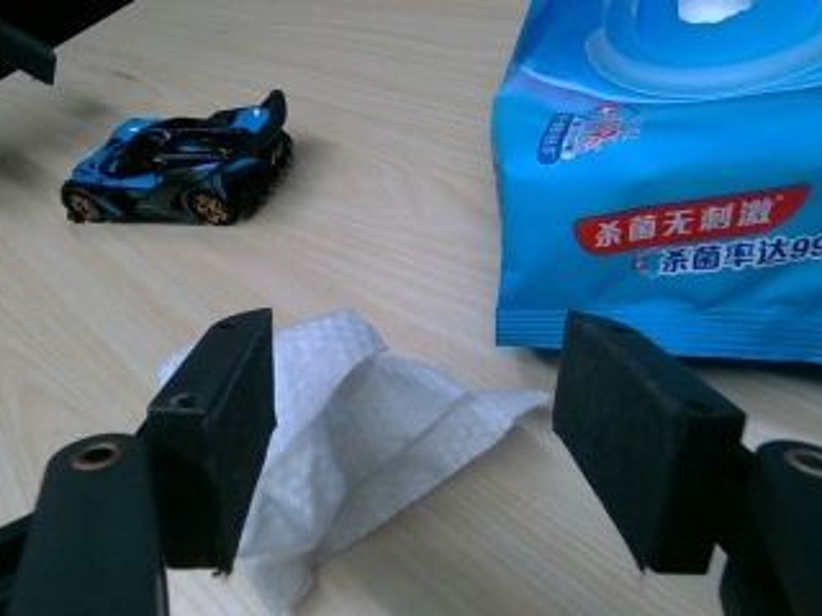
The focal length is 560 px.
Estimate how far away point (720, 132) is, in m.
0.133
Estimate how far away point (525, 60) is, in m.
0.200
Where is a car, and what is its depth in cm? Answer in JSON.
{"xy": [178, 170], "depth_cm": 27.4}
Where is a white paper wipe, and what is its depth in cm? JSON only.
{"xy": [386, 427], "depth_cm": 15.6}
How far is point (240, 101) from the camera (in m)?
0.367
